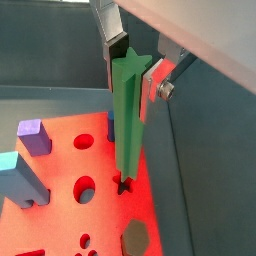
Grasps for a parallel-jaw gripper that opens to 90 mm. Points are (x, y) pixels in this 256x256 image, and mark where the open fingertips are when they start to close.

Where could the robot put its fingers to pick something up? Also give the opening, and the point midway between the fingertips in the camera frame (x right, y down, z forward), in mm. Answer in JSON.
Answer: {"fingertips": [[15, 142], [58, 133]], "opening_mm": 68, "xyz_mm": [-149, 13, 264]}

